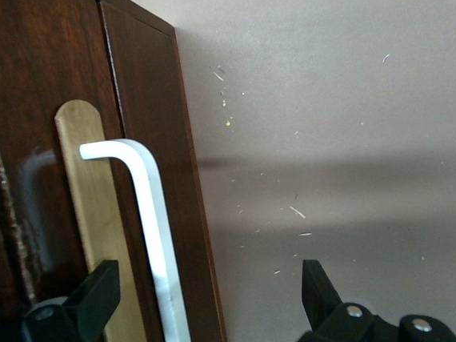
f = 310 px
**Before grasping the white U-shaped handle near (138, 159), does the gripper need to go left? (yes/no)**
yes

